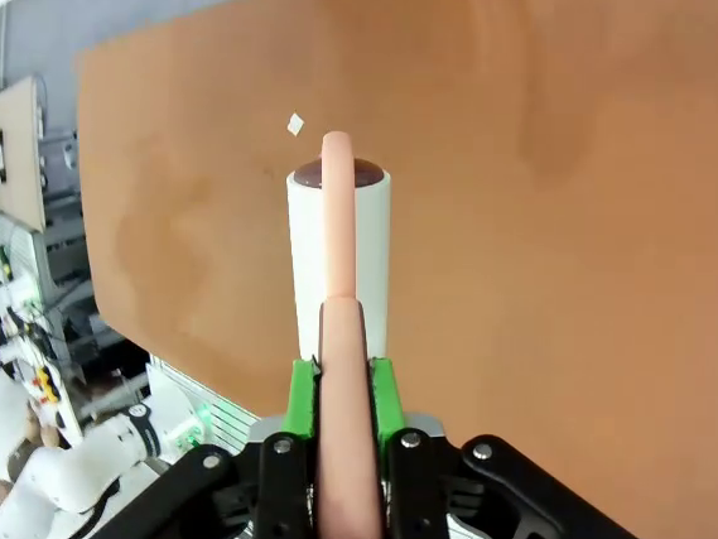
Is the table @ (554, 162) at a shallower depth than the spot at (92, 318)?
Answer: Yes
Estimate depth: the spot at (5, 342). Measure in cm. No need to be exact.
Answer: 194 cm
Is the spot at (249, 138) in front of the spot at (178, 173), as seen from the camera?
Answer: Yes
